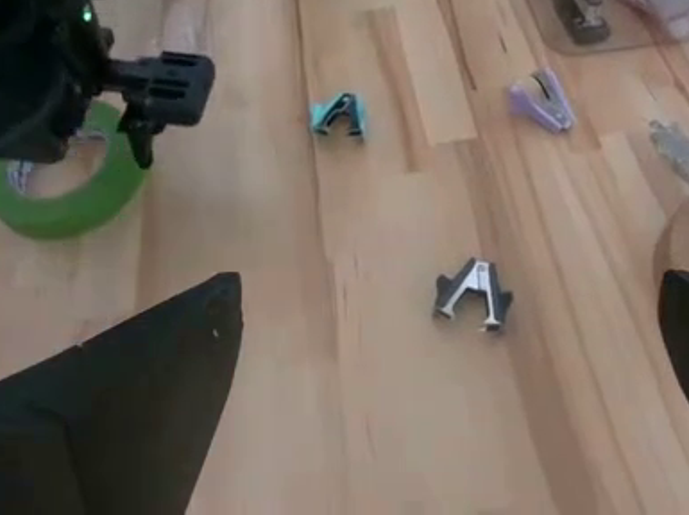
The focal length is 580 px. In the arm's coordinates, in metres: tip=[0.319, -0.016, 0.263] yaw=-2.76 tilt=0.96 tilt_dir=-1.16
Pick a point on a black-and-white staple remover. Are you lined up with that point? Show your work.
Black-and-white staple remover: at (475, 279)
Where the gripper would land if lowered straight down: (441, 497)
Gap right in the image ≈ 0.028 m
Gap up in the image ≈ 0.132 m
Image right, in the arm's axes = (cos(yaw), sin(yaw)) = (cos(-2.76), sin(-2.76)) = (-0.928, -0.372)
Image up, in the arm's axes = (-sin(yaw), cos(yaw)) = (0.372, -0.928)
Move = gap right × image right + gap up × image up = 0.028 × (-0.928, -0.372) + 0.132 × (0.372, -0.928) = (0.023, -0.133) m
New position = tip + move = (0.319, -0.016) + (0.023, -0.133) = (0.342, -0.149) m
Length of the move = √(0.023² + (-0.133)²) = 0.135 m
Lined up (within 0.02 m)? 0.135 ≥ 0.02, so no
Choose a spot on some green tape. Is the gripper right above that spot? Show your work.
Green tape: at (45, 219)
Where the gripper would land if lowered straight down: (441, 497)
Gap right in the image ≈ -0.287 m
Gap up in the image ≈ 0.183 m
Image right, in the arm's axes = (cos(yaw), sin(yaw)) = (cos(-2.76), sin(-2.76)) = (-0.928, -0.372)
Image up, in the arm's axes = (-sin(yaw), cos(yaw)) = (0.372, -0.928)
Move = gap right × image right + gap up × image up = -0.287 × (-0.928, -0.372) + 0.183 × (0.372, -0.928) = (0.334, -0.063) m
New position = tip + move = (0.319, -0.016) + (0.334, -0.063) = (0.653, -0.079) m
Length of the move = √(0.334² + (-0.063)²) = 0.340 m
Lined up (within 0.02 m)? 0.340 ≥ 0.02, so no
